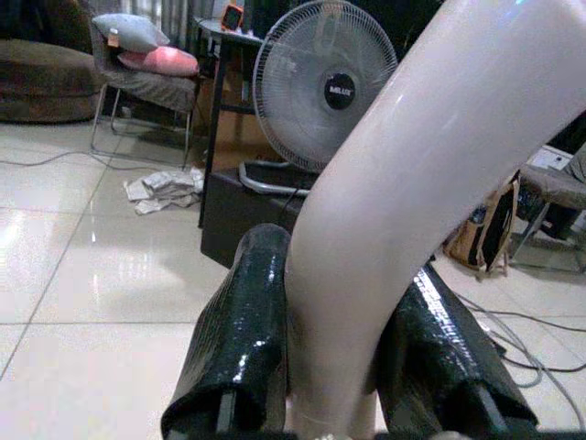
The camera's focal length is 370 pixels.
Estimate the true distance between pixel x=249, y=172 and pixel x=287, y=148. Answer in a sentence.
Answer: It comes to 13.3 centimeters.
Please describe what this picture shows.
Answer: A smooth, pale, bent cylindrical object stands between two dark, glossy gripper fingers in a tiled room, with a fan, chairs, cushions and cables in the background.
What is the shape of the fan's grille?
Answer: Round.
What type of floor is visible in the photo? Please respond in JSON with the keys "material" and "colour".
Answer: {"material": "glossy tiles", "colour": "off-white"}
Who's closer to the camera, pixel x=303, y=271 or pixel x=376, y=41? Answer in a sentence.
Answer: Pixel x=303, y=271 is closest.
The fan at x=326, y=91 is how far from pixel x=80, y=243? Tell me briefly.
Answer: 82.2 centimeters or so.
